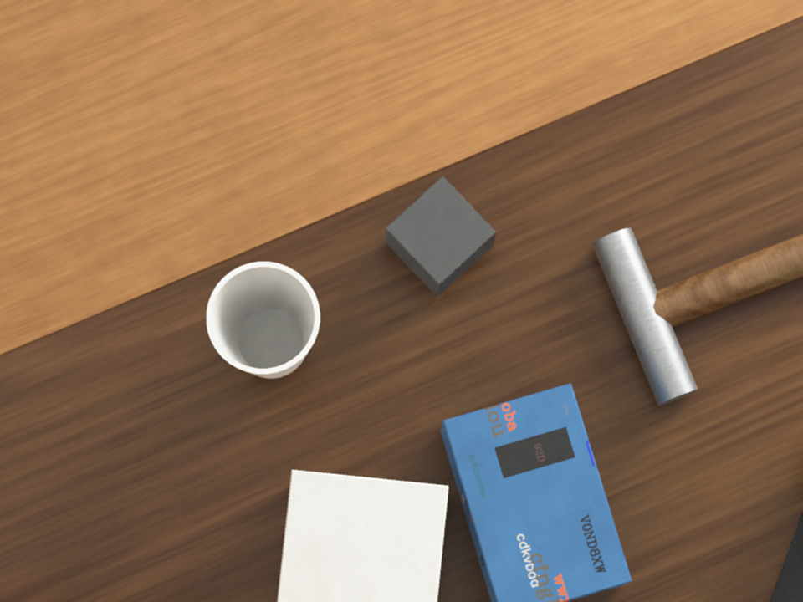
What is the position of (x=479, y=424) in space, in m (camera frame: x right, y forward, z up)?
(0.047, 1.407, -0.074)

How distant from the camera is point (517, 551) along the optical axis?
1.395 meters

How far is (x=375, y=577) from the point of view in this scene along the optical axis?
1.381 metres

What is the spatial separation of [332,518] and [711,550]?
247 mm

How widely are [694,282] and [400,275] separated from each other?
18.6 cm

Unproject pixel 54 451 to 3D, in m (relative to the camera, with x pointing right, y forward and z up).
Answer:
(-0.218, 1.465, -0.094)

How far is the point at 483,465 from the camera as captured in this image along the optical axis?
1.403 meters

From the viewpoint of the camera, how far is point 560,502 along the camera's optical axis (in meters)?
1.400

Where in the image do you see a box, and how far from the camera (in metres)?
(534,500), 1.400 metres

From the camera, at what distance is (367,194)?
2.261 meters

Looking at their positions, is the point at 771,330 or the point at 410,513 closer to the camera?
the point at 410,513

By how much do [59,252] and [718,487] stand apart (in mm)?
960

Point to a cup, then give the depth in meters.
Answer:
[263,318], 1.476 meters

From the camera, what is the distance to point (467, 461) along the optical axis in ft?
4.604

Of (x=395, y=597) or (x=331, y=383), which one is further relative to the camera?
(x=331, y=383)

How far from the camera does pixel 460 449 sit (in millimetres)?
1404

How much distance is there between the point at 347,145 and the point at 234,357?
2.878 ft

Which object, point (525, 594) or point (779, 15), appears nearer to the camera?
point (525, 594)

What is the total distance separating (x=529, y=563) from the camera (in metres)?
1.394
